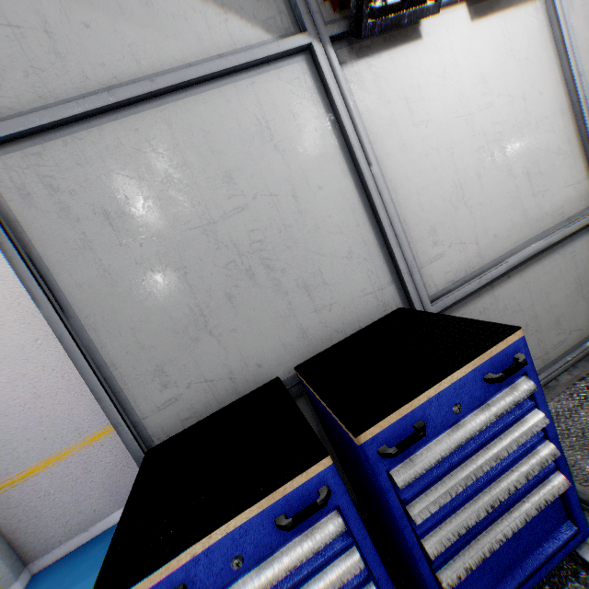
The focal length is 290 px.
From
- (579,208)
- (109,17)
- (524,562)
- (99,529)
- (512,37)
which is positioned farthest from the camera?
(99,529)

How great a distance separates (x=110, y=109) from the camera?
1518 millimetres

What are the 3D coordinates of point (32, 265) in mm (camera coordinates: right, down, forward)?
(-1311, -145, 1475)

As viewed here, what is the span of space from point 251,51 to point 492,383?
6.67 ft

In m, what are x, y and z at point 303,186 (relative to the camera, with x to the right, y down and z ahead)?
(0.05, -0.67, 1.83)

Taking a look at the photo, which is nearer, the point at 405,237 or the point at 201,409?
the point at 201,409

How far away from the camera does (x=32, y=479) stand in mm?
3207

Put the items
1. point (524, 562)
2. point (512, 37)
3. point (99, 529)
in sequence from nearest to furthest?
point (524, 562) < point (512, 37) < point (99, 529)

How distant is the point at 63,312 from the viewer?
153 centimetres

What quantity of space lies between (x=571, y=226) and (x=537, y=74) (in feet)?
3.96

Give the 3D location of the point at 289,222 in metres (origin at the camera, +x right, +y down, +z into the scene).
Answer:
(-0.03, -0.45, 1.81)

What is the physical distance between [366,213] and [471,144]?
0.99 m

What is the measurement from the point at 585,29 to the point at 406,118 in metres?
1.88

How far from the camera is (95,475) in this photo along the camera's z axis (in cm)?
337

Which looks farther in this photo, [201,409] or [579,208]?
[579,208]

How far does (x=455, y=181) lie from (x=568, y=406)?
1.82m

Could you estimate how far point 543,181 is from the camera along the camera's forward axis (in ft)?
7.66

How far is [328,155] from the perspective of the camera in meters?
1.86

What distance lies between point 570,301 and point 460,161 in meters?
1.57

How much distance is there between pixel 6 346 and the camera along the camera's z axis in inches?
121

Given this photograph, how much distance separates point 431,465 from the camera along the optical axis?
41.0 inches

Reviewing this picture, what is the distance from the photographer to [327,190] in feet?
6.13

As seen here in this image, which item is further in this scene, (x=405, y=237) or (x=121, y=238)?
(x=405, y=237)
